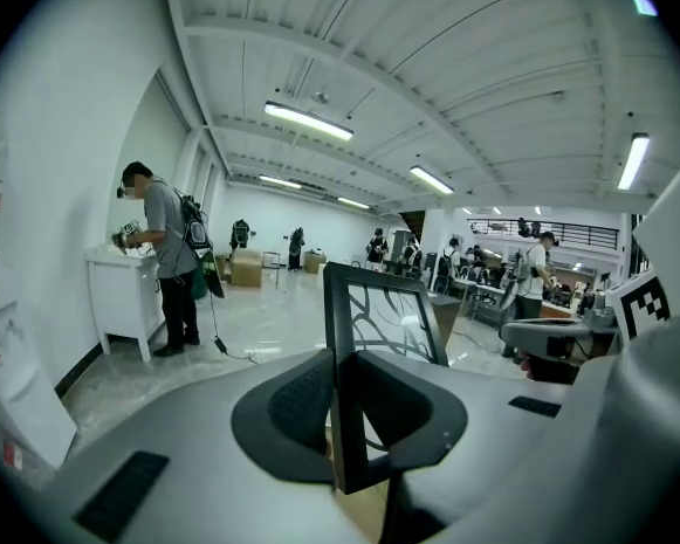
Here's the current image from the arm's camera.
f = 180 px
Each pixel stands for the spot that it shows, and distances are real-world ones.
- the point at 266,301 to the point at 272,227 straight line: 9.4ft
- deeper object, the point at 272,227 vs the point at 458,179: the point at 272,227
- the point at 409,190 depth (from camera): 12.9ft
- the point at 227,162 observed depth: 11.4ft
- camera-to-point at 478,298 distance: 11.7ft
- distance from camera to the point at 344,159: 10.2ft
- straight-line distance the point at 344,159 to the point at 458,179: 8.1ft
